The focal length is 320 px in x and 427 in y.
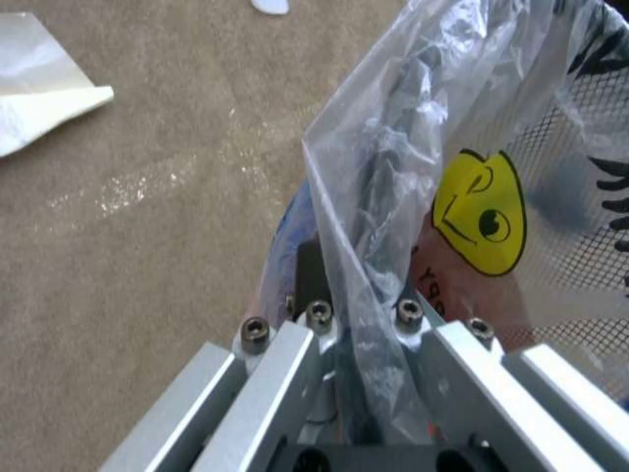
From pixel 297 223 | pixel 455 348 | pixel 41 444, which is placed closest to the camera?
pixel 455 348

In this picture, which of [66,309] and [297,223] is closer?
[297,223]

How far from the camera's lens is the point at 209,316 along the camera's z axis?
43.0cm

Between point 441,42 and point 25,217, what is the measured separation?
1.624 ft

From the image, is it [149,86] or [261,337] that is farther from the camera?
[149,86]

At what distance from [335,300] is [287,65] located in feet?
1.991

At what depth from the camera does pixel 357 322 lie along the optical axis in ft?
0.310

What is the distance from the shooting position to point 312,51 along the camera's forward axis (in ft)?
2.228

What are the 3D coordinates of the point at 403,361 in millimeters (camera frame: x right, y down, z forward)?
(26, 27, 92)

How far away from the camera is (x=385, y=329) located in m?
0.093

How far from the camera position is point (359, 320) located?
94 millimetres

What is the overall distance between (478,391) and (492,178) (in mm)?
134

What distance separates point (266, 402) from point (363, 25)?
82.8 centimetres

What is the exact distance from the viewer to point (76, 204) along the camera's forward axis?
1.380 ft

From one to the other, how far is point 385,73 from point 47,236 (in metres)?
0.459

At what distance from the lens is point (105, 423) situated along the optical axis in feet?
1.166

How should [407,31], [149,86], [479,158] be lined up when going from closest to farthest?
[407,31]
[479,158]
[149,86]

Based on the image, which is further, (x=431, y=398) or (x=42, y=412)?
(x=42, y=412)

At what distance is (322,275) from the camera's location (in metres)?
0.111

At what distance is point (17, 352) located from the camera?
0.350 meters

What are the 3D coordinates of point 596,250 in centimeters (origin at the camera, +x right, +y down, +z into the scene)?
(15.0, 0.6, 16.7)

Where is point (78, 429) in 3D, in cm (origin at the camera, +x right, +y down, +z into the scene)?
(-25.5, 16.0, 34.5)

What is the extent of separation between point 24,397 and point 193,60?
43.7 centimetres
